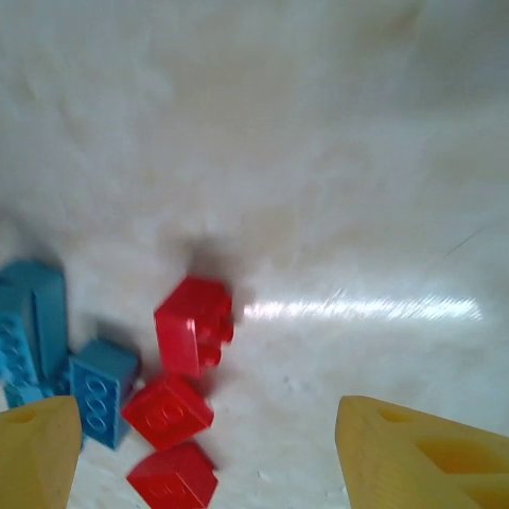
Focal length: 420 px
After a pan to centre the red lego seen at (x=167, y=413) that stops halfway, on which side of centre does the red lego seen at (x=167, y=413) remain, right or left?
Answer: left
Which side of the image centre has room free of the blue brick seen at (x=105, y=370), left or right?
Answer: right
